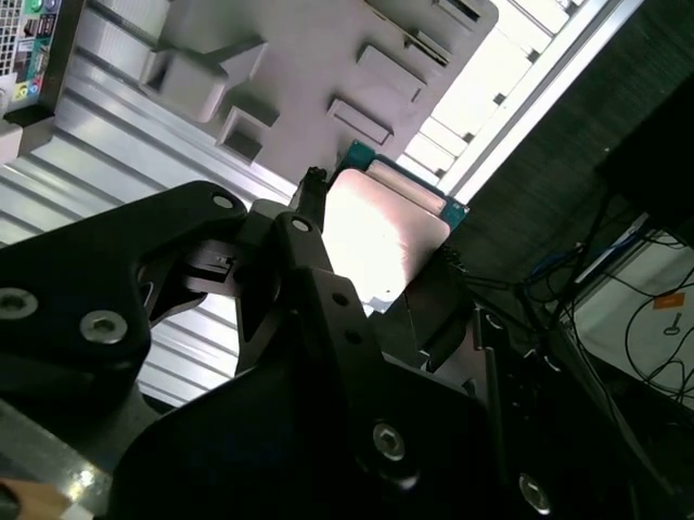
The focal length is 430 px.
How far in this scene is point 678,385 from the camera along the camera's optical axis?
4.865 feet

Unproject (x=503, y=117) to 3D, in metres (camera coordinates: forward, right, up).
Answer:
(0.368, 0.136, 0.121)

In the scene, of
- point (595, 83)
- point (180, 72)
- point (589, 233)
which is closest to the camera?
point (180, 72)

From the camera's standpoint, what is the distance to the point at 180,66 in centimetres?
22.1

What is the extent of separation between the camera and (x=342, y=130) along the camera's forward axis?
1.226 feet

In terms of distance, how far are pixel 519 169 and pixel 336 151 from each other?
1007mm

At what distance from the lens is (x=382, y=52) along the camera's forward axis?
1.090ft

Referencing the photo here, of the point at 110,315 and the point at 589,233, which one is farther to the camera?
the point at 589,233

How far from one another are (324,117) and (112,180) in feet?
0.713

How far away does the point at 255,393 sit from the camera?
2.70 inches

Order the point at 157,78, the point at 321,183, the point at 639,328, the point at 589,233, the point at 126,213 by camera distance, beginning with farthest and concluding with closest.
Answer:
the point at 639,328 > the point at 589,233 > the point at 157,78 > the point at 321,183 > the point at 126,213

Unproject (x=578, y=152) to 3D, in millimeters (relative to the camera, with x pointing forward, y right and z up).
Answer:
(1203, 657, 298)

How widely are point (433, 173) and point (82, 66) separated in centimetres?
31.7

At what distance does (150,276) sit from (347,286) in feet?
0.132

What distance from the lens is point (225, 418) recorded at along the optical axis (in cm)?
6.3

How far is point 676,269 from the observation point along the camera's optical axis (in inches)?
48.40

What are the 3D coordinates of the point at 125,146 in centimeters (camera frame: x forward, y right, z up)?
(39.6, -20.4, 10.3)

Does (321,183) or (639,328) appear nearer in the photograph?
(321,183)

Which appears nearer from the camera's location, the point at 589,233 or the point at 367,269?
the point at 367,269

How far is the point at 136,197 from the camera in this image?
42.2 cm

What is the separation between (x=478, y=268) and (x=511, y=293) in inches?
5.08

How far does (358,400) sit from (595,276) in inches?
55.17

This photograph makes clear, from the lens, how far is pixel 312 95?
36.0cm
